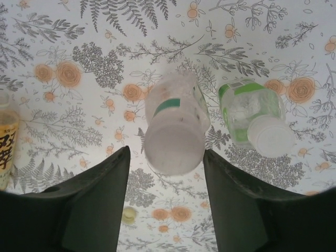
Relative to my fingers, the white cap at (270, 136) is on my right.
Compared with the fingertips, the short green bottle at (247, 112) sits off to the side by 76 mm to the right.
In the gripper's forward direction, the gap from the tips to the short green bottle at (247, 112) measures 56 mm.
